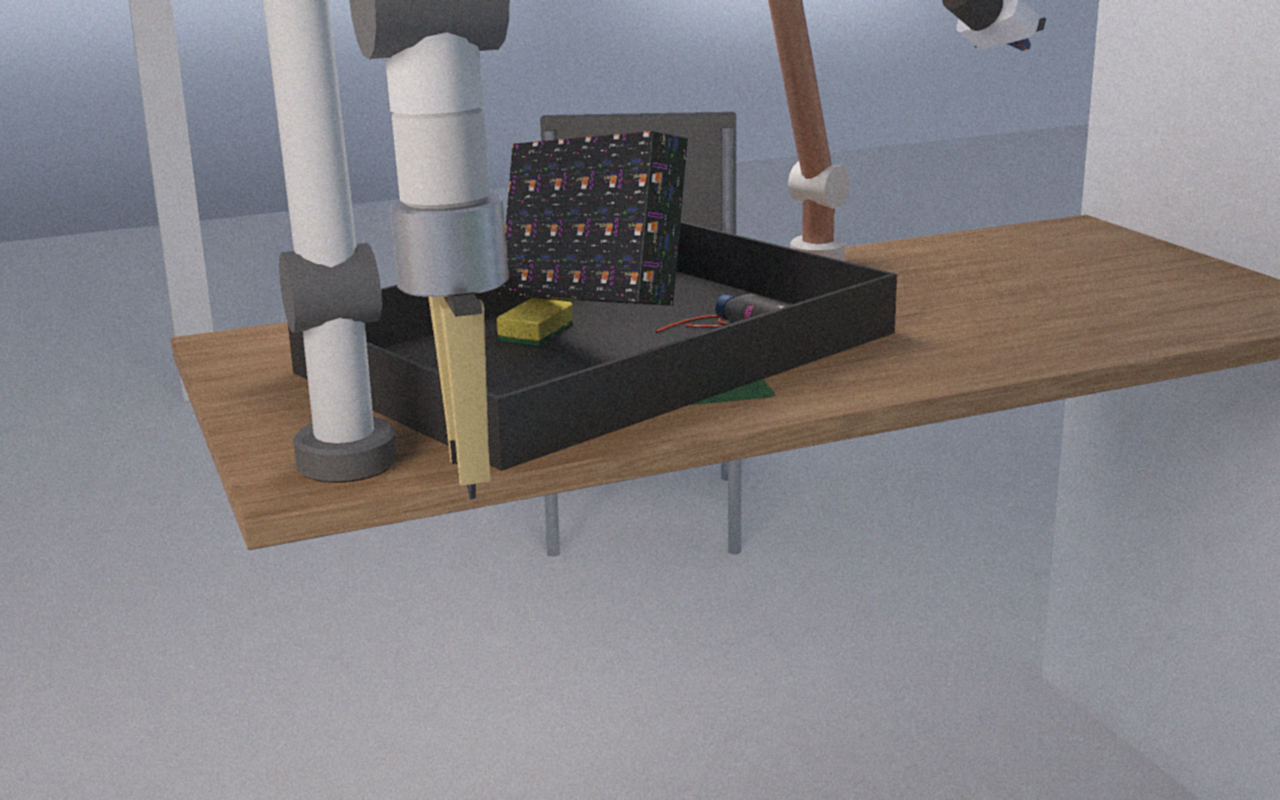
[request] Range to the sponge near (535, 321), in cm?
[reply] 181cm
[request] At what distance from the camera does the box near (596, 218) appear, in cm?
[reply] 173cm
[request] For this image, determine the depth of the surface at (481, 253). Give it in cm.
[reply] 94cm
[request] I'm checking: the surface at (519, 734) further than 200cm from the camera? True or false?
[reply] true
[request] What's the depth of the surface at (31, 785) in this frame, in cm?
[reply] 244cm
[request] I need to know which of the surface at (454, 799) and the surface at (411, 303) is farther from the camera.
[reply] the surface at (454, 799)
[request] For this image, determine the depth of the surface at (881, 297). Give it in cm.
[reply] 181cm
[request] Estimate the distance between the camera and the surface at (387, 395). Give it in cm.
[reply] 160cm
